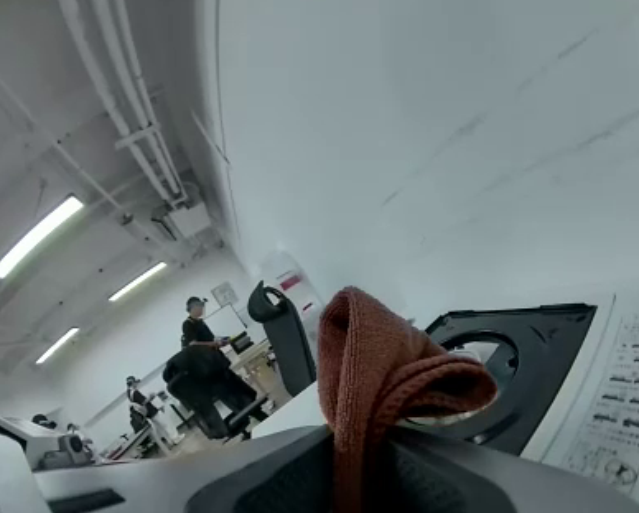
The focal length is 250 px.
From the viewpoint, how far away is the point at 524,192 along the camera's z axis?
1.057 feet

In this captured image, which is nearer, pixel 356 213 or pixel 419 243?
pixel 419 243

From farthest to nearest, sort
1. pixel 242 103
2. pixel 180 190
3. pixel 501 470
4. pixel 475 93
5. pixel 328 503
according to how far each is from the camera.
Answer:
pixel 180 190 > pixel 242 103 > pixel 475 93 > pixel 328 503 > pixel 501 470

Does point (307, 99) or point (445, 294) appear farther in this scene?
point (307, 99)

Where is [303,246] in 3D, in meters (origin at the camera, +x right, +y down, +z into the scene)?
(-0.087, -0.056, 1.403)

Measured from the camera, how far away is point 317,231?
3.744 ft

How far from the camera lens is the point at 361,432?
0.08 m

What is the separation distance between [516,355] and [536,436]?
0.10m

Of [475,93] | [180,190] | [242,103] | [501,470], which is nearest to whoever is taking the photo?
[501,470]

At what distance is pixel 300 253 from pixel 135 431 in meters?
5.13

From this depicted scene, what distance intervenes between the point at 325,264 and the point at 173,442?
533.7 cm

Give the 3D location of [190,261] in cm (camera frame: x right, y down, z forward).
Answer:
(-272.7, 3.9, 511.4)

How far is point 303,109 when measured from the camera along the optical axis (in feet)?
2.44

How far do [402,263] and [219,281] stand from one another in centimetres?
499.6

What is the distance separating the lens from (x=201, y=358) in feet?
6.32

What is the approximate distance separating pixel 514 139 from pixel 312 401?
0.66 m

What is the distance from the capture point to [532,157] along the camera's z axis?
0.29m

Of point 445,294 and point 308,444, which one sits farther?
point 445,294

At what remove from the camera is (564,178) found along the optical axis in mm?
258

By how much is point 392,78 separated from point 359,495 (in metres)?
0.59

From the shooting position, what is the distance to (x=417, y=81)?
1.300 ft

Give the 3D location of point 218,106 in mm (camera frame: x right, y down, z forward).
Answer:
(-621, -916, 1429)

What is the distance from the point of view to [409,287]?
0.73 metres
